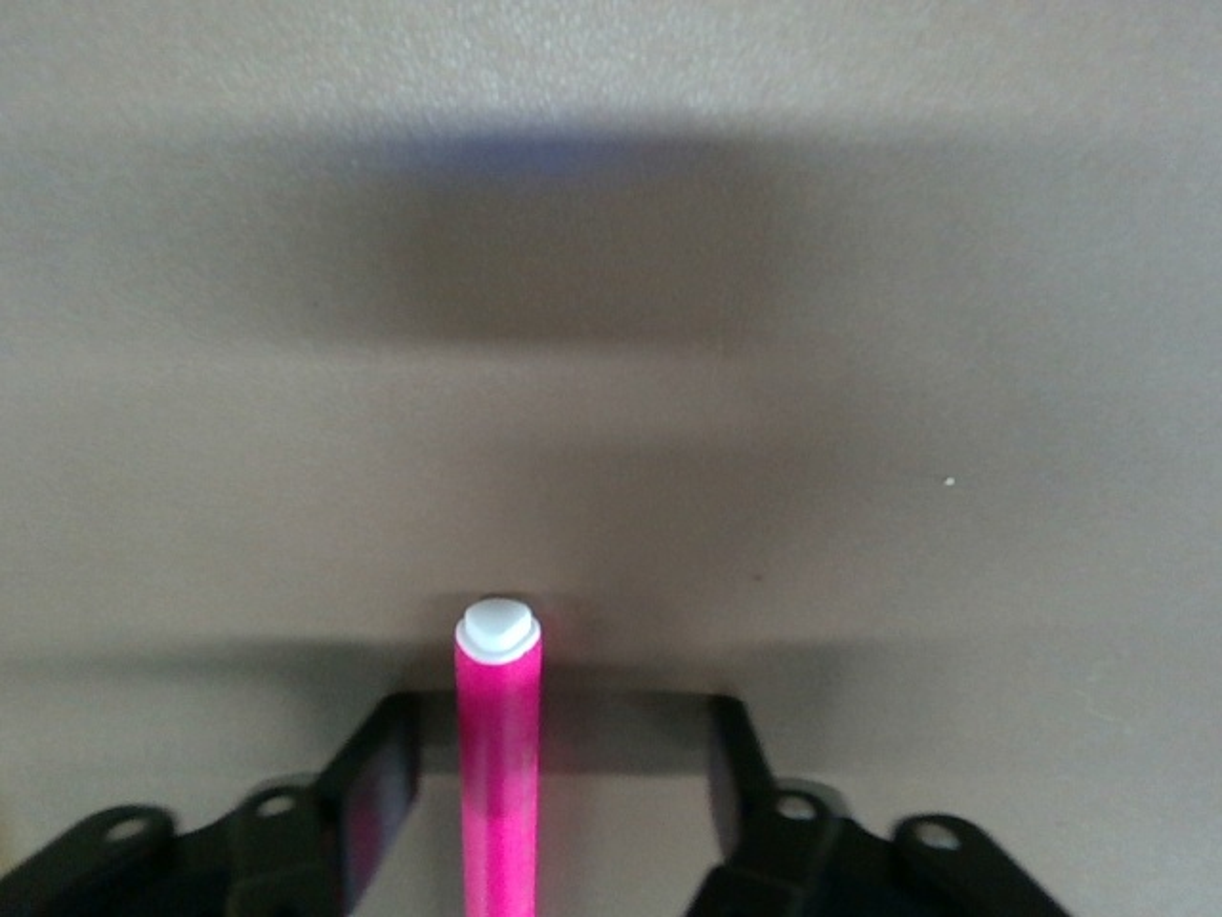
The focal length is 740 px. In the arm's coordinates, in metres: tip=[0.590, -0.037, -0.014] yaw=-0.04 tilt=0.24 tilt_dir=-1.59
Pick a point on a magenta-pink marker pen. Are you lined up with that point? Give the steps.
Magenta-pink marker pen: pixel (497, 765)
Going straight down, the gripper lands at: (567, 730)
Gap right in the picture: about -0.012 m
Gap up in the picture: about 0.010 m (as if seen from straight overhead; perspective puts the point's pixel below the landing spot)
Picture right, in the arm's axes = (cos(yaw), sin(yaw)) = (cos(-0.04), sin(-0.04)) = (0.999, -0.040)
Picture up, in the arm's axes = (-sin(yaw), cos(yaw)) = (0.040, 0.999)
Move = gap right * picture right + gap up * picture up = -0.012 * (0.999, -0.040) + 0.010 * (0.040, 0.999) = (-0.012, 0.010) m
Goal = tip + move = (0.590, -0.037) + (-0.012, 0.010) = (0.578, -0.027) m
Length of the move = sqrt((-0.012)^2 + 0.010^2) = 0.016 m
Lined up (within 0.02 m)? 0.016 < 0.02, so yes
